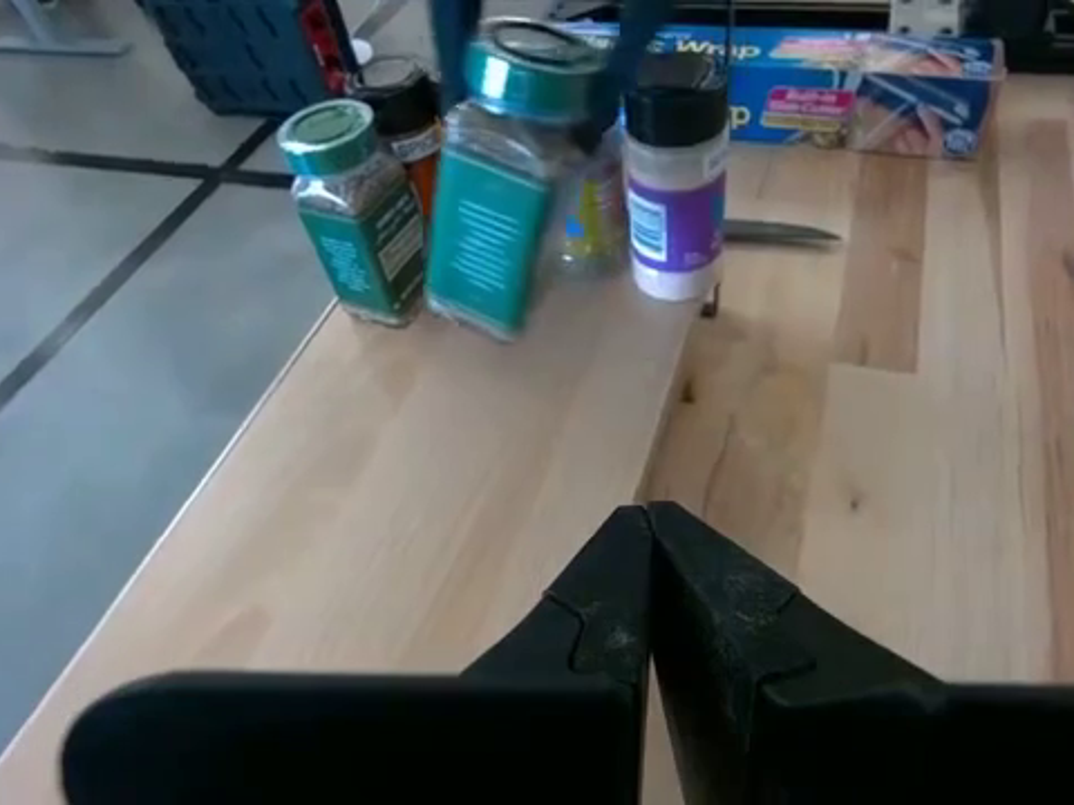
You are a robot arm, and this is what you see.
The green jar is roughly 5.4 centimetres across.
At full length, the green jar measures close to 10.9 centimetres.
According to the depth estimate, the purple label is 32.1 centimetres from the camera.
